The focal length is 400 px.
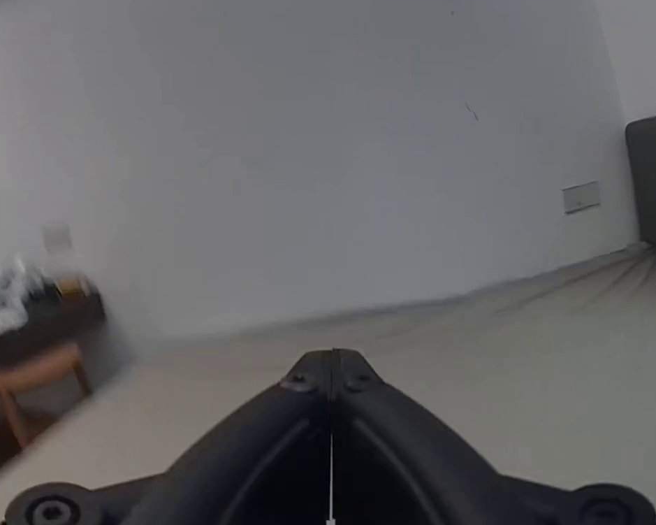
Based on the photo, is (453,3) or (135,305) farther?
(135,305)

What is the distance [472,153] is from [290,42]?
2.567ft

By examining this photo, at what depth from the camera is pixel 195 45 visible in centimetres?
129.7

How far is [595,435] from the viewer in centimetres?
54.8

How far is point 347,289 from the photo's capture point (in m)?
1.453

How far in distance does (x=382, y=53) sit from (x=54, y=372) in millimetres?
1536

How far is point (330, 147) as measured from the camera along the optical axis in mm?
1353

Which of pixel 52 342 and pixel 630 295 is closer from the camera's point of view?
pixel 630 295

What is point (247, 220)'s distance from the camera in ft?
4.680

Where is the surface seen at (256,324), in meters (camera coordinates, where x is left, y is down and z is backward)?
(0.272, 0.240, -1.506)

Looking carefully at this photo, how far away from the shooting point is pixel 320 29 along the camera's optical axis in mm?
1261

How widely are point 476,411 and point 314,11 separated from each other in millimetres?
1362

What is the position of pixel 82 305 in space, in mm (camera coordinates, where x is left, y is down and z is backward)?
(976, 212, -1413)

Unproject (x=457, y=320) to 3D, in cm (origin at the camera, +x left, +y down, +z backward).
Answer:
(-40.2, 19.1, -120.6)

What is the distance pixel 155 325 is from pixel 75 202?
0.620 m

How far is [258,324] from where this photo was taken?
1505 mm

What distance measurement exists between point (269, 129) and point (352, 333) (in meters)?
0.763

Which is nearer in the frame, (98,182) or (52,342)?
(52,342)

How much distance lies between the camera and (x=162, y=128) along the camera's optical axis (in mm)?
1374

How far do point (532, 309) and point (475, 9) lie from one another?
3.587 feet

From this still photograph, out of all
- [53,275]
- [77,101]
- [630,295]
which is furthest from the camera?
[53,275]

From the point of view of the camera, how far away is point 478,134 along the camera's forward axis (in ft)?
4.295

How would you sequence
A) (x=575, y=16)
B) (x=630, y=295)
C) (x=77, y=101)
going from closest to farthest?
1. (x=630, y=295)
2. (x=575, y=16)
3. (x=77, y=101)
